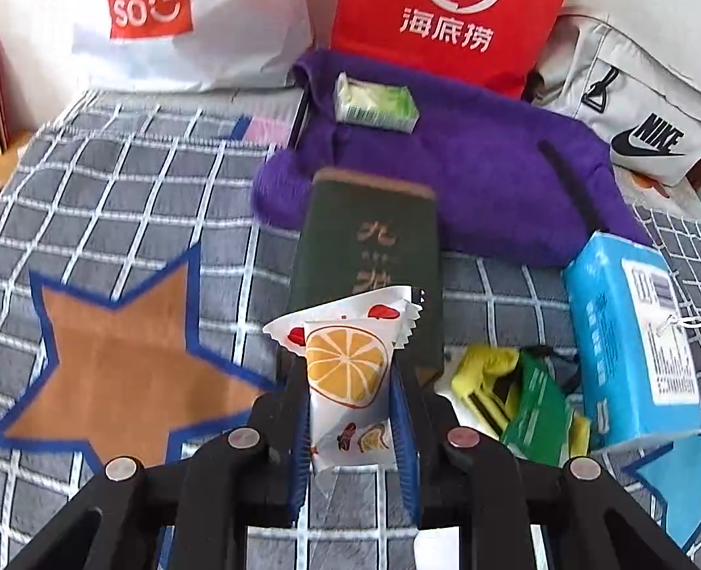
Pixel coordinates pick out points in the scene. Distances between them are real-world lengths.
what is distance between the point at (671, 188) and the point at (241, 36)

About 24.7 inches

what is distance of the point at (574, 241) to the camera

About 11.2 inches

Find the distance between the point at (431, 371) and the point at (574, 241).

About 7.4 inches

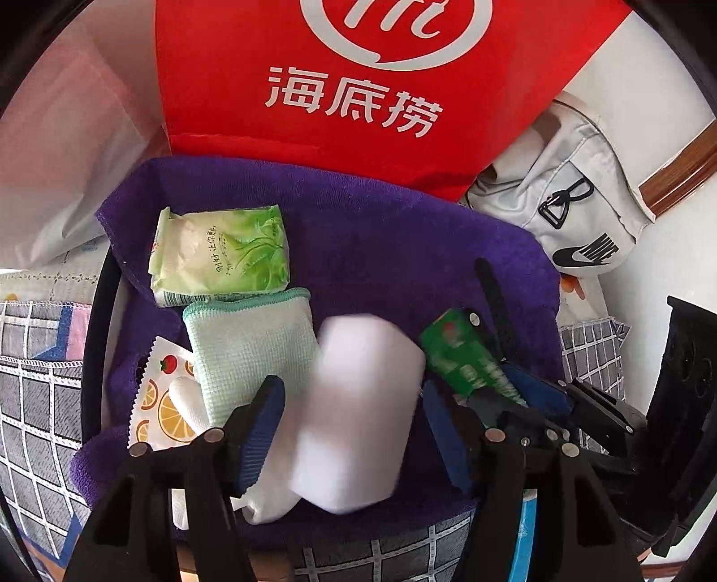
what is distance between the point at (283, 477) and the point at (135, 223)

About 6.0 inches

what is distance of the point at (345, 494) to the camera

About 3.9 inches

Find the distance between the point at (549, 132) and the point at (436, 206).

About 5.0 inches

